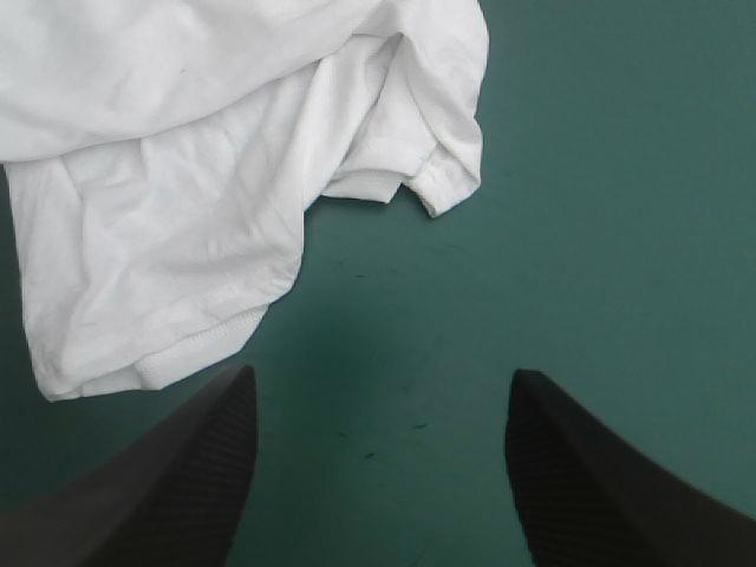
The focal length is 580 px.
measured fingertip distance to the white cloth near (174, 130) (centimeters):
25.0
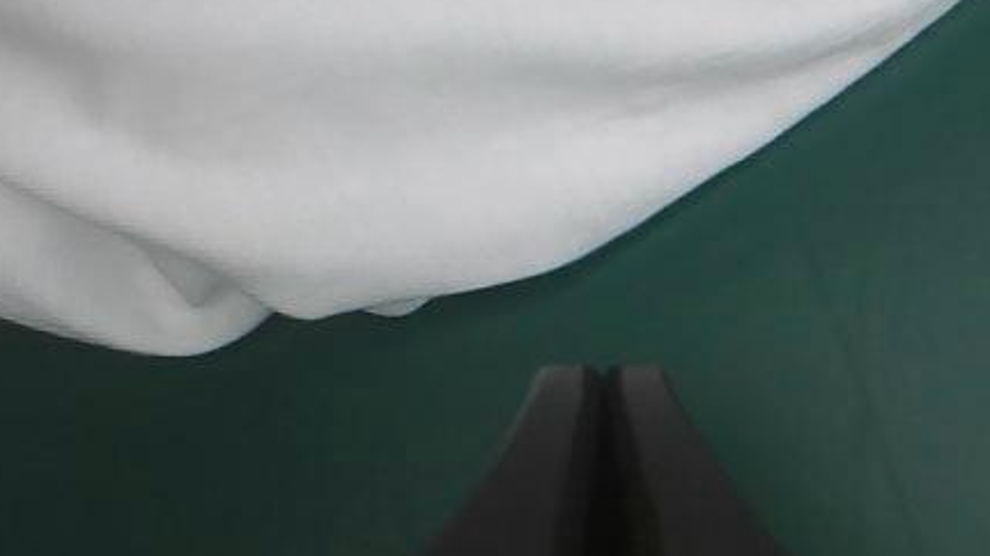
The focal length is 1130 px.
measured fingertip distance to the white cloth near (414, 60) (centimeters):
10.1
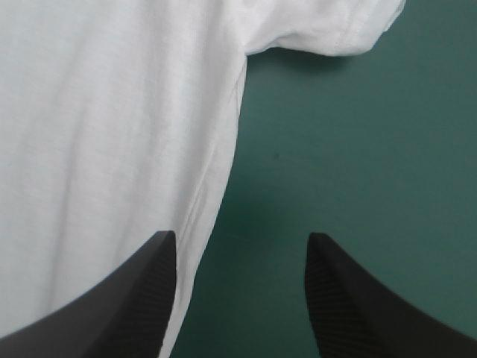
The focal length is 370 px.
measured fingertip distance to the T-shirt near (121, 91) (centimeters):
12.9
